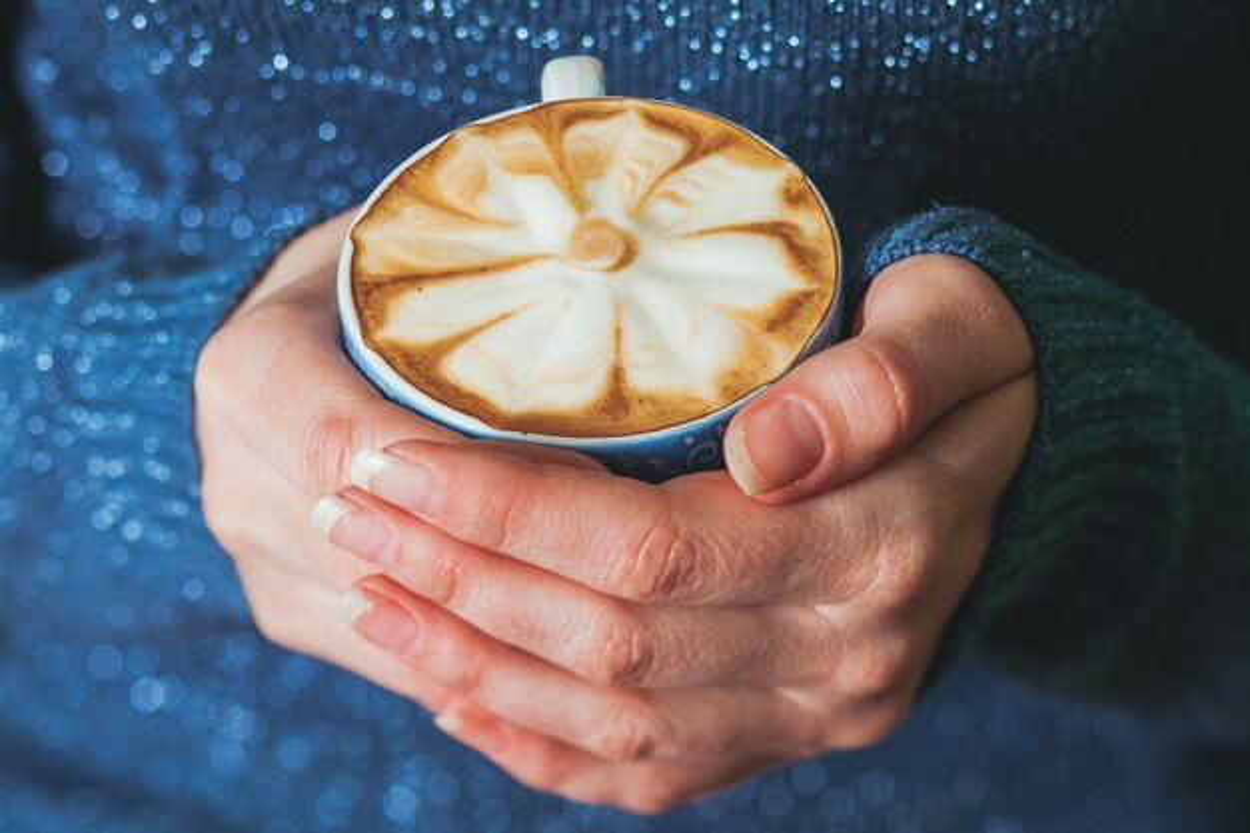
### How wide is the white ceramic cup at pixel column 618, row 448 from the gripper's point of view?
a. 39 mm b. 20 mm c. 79 mm d. 157 mm
c.

### I'm curious how wide the coffee cup at pixel column 590, row 278 is.
a. 97 mm b. 142 mm c. 66 mm d. 45 mm
a.

### How far would I have to move to get from the white ceramic cup at pixel column 618, row 448 to the coffee cup at pixel column 590, row 278 in a straight line?
a. 38 mm b. 75 mm c. 20 mm d. 145 mm
a.

